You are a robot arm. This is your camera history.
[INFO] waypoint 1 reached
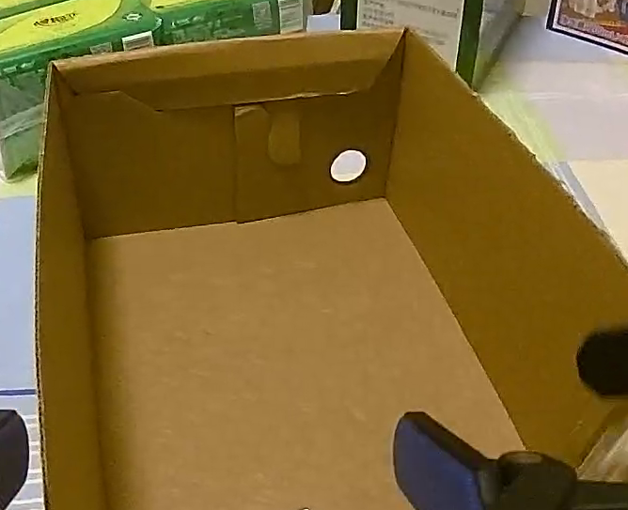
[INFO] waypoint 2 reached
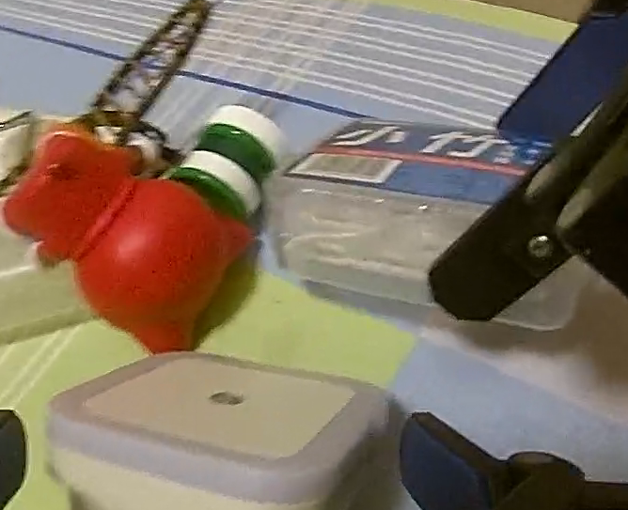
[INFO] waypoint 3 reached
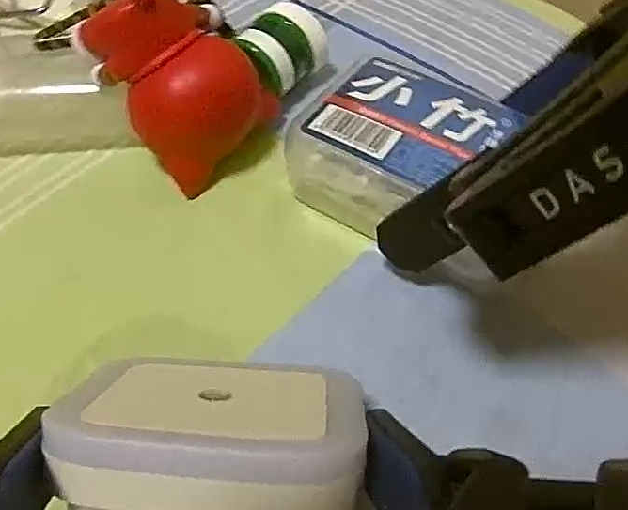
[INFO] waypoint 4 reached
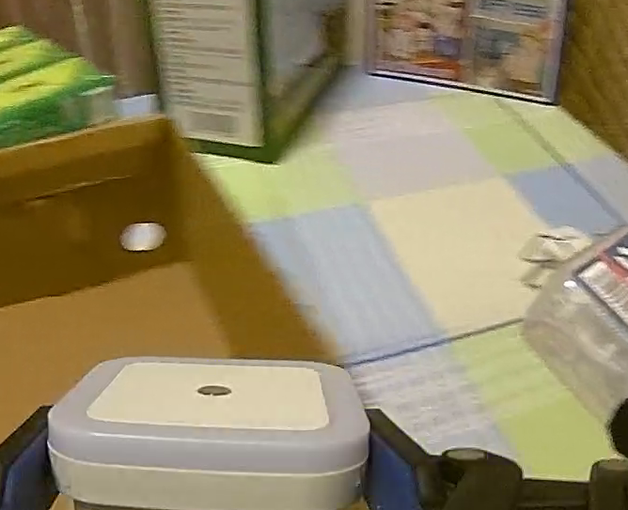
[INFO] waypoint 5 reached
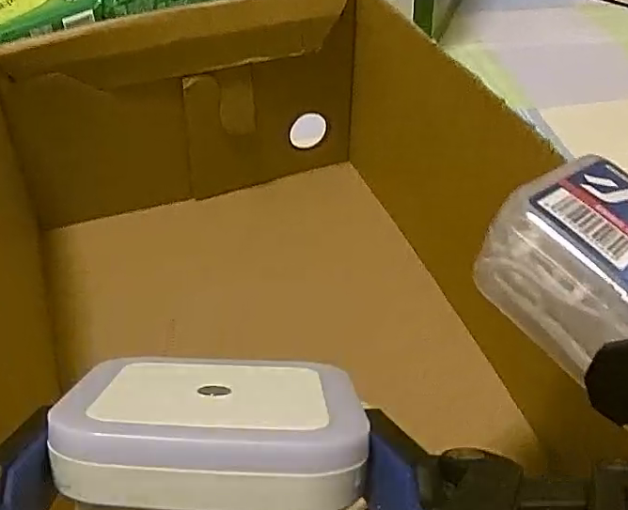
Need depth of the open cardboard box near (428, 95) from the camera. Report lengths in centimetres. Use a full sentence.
The depth of the open cardboard box near (428, 95) is 33.8 cm.

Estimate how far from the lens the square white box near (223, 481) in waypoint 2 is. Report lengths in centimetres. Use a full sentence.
The photo places the square white box near (223, 481) in waypoint 2 at a depth of 11.4 cm.

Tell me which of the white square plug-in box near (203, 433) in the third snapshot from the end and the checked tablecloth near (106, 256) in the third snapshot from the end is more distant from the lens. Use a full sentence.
Out of the white square plug-in box near (203, 433) in the third snapshot from the end and the checked tablecloth near (106, 256) in the third snapshot from the end, the one further from the camera is the checked tablecloth.

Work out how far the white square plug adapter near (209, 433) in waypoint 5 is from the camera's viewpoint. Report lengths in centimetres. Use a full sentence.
The range from the camera to the white square plug adapter near (209, 433) in waypoint 5 is 11.8 cm.

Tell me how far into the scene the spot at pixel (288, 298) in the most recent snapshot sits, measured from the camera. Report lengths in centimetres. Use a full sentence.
The camera is separated from the spot at pixel (288, 298) in the most recent snapshot by 37.4 cm.

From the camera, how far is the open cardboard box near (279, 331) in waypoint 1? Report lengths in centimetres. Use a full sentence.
The open cardboard box near (279, 331) in waypoint 1 has a depth from the camera of 38.9 cm.

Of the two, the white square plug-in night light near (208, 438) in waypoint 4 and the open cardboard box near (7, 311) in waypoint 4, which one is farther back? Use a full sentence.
Of the two, the white square plug-in night light near (208, 438) in waypoint 4 and the open cardboard box near (7, 311) in waypoint 4, the farther is the open cardboard box.

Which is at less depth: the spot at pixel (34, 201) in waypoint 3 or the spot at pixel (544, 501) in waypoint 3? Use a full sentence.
Checking the spot at pixel (34, 201) in waypoint 3 against the spot at pixel (544, 501) in waypoint 3, the one with less depth is the spot at pixel (544, 501) in waypoint 3.

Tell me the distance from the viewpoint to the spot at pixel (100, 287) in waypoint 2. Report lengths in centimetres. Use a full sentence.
Measured from the camera, the spot at pixel (100, 287) in waypoint 2 is 18.9 cm away.

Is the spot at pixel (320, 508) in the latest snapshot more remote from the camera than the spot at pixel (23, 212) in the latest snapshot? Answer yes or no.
no

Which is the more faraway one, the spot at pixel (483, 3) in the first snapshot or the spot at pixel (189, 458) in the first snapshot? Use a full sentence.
Of the spot at pixel (483, 3) in the first snapshot and the spot at pixel (189, 458) in the first snapshot, the more remote from the camera is the spot at pixel (483, 3) in the first snapshot.

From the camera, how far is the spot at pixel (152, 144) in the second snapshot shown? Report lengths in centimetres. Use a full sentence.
The spot at pixel (152, 144) in the second snapshot shown appears at a camera distance of 21.0 cm.

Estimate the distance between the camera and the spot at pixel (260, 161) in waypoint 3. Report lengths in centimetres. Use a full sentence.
Seen from the camera, the spot at pixel (260, 161) in waypoint 3 lies at a depth of 25.0 cm.

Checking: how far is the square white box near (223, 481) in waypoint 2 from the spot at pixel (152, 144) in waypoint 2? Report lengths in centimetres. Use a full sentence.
A straight line from the square white box near (223, 481) in waypoint 2 to the spot at pixel (152, 144) in waypoint 2 would be 12.6 cm long.

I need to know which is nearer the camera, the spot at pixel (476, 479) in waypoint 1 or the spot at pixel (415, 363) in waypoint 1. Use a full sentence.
For the spot at pixel (476, 479) in waypoint 1 versus the spot at pixel (415, 363) in waypoint 1, closer to the camera is the spot at pixel (476, 479) in waypoint 1.

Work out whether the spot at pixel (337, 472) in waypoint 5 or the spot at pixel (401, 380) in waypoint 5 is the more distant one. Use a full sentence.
When the spot at pixel (337, 472) in waypoint 5 and the spot at pixel (401, 380) in waypoint 5 are compared by camera distance, the farther is the spot at pixel (401, 380) in waypoint 5.

